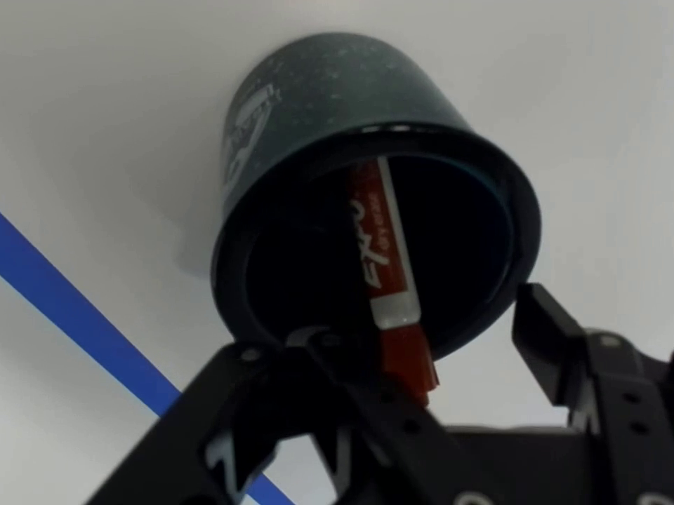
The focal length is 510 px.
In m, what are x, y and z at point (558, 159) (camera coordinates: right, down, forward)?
(0.108, -0.046, 0.252)

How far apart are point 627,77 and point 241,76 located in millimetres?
169

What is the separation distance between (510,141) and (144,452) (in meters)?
0.209

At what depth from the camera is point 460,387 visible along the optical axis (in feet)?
1.207

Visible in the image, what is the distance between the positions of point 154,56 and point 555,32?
15.9cm

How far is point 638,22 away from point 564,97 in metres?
0.039

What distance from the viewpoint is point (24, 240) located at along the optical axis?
22.9cm

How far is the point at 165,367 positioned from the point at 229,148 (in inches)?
6.76

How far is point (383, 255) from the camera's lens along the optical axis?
17.4 centimetres

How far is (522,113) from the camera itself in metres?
0.232

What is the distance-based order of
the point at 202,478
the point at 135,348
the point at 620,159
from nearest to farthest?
1. the point at 202,478
2. the point at 620,159
3. the point at 135,348

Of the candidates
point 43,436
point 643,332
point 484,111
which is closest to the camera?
point 484,111

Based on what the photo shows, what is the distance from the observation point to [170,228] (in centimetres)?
23.8

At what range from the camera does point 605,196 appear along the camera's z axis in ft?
0.894

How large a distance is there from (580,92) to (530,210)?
0.112 m

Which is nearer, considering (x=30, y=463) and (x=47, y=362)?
(x=47, y=362)

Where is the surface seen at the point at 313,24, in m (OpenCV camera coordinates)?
(-0.009, -0.085, 0.193)

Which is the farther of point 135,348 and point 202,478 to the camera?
point 135,348

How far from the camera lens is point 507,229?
0.157m

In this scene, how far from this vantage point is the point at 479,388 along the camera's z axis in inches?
14.71

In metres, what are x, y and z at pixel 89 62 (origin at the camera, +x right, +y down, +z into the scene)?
(-0.089, -0.069, 0.187)

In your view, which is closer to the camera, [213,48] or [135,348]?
[213,48]

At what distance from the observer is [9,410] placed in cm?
29.8
